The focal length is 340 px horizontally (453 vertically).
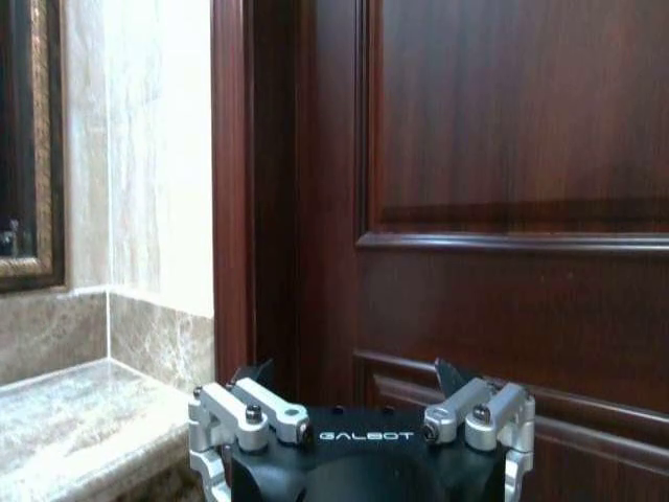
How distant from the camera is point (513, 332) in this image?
39.9 centimetres

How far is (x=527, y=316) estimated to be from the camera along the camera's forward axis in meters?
0.391

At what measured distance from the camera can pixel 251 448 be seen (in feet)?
0.382

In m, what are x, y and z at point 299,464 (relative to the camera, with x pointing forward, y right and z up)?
(0.109, -0.012, -0.051)

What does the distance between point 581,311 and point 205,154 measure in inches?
21.79

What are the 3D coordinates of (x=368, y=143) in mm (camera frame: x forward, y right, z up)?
(495, 47, 124)

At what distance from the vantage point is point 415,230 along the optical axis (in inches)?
18.20

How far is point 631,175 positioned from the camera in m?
0.336

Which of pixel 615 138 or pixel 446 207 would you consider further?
pixel 446 207

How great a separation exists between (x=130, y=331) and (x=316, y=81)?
514 mm

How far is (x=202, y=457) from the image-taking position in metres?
0.140

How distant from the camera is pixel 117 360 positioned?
2.294 feet

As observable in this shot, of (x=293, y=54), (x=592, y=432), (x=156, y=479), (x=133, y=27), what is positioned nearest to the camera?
(x=592, y=432)

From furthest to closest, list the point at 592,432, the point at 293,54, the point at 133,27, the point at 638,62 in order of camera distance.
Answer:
the point at 133,27
the point at 293,54
the point at 592,432
the point at 638,62

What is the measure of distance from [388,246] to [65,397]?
56.9 cm

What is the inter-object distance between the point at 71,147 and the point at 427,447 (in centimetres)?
81.0

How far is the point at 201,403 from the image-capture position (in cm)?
14.2

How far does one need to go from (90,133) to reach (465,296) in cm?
77.0

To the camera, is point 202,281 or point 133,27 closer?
point 202,281

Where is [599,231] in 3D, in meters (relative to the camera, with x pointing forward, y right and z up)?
(0.352, 0.277, 0.020)

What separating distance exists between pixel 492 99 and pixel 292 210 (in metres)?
0.317

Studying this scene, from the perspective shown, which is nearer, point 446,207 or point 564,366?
point 564,366

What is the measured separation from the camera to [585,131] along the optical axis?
0.355 m
